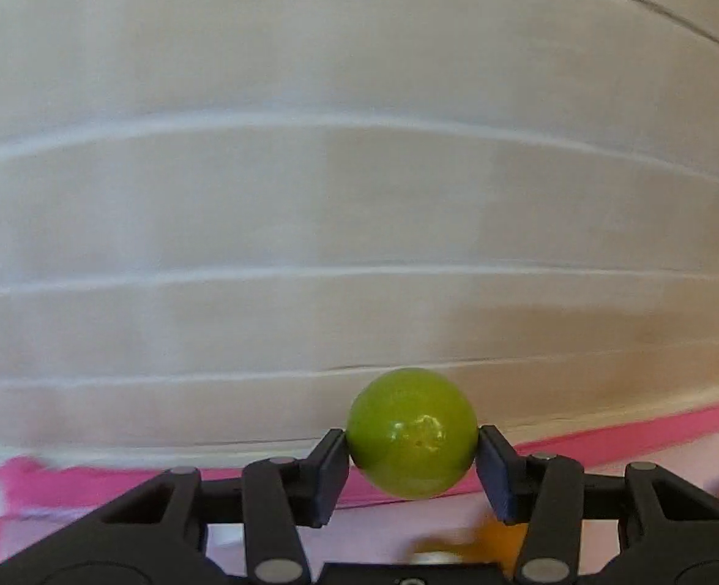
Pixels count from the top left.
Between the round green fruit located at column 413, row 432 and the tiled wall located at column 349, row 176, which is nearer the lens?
the round green fruit
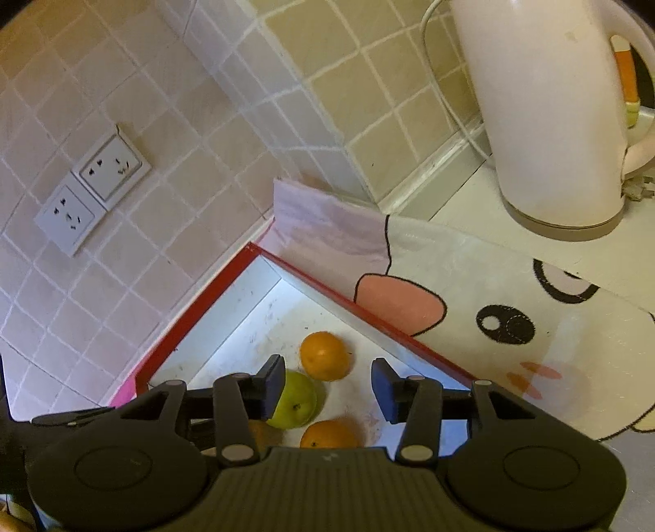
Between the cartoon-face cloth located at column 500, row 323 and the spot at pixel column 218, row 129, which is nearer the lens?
the cartoon-face cloth located at column 500, row 323
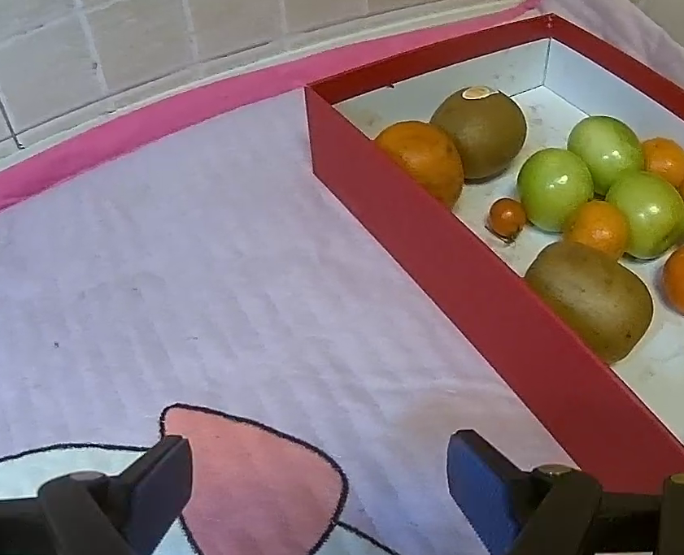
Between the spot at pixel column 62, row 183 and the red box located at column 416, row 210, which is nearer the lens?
the red box located at column 416, row 210
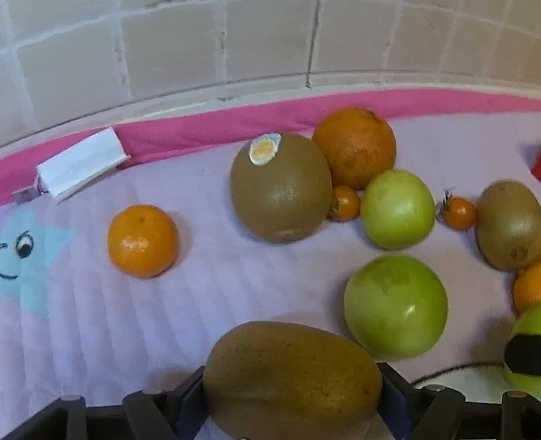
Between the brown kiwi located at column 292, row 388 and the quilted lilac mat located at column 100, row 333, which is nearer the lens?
the brown kiwi
